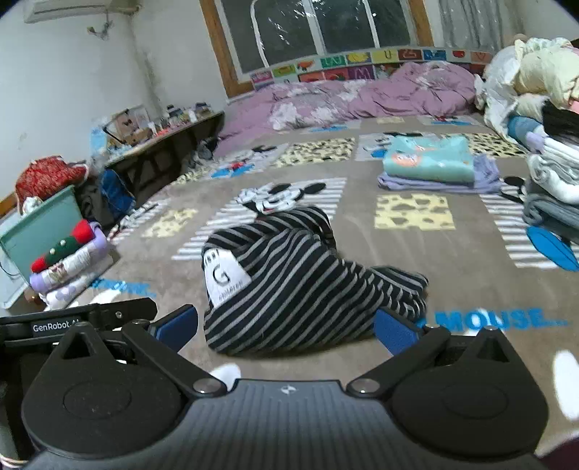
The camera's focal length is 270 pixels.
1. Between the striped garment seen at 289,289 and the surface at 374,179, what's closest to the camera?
The striped garment seen at 289,289 is in front.
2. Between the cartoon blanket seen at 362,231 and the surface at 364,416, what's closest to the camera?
The surface at 364,416 is in front.
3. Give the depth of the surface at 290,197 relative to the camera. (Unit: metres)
The camera is 0.617 metres from the surface at 290,197.
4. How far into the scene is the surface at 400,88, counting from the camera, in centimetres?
It's about 127.0 centimetres away.
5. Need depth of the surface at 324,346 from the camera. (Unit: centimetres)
27.7 centimetres.
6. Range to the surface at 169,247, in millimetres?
The camera is 562 millimetres from the surface at 169,247.
